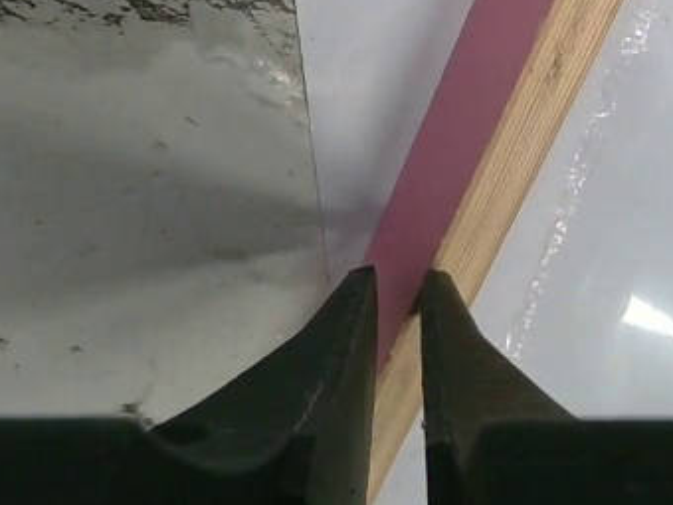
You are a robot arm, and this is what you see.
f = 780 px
### Roughly how far is point 274,412 from point 325,123 in the actual scene?
0.073 meters or so.

### What's the camera's distance to point 365,88?
Close to 0.143 meters.

### what depth is point 325,123 at
It's roughly 0.144 meters from the lens.

### Need to know the nearer one: point 442,232 or point 274,412.
point 274,412

### Where along the depth axis is point 216,246, counting from the camera?
I'd estimate 0.151 meters.

### Camera distance of point 113,355?
0.156 meters.

### How far does the camera sit from point 555,147?
Around 0.172 meters.

### Calculate the distance from point 442,232 to point 113,355.
That's roughly 0.067 meters.

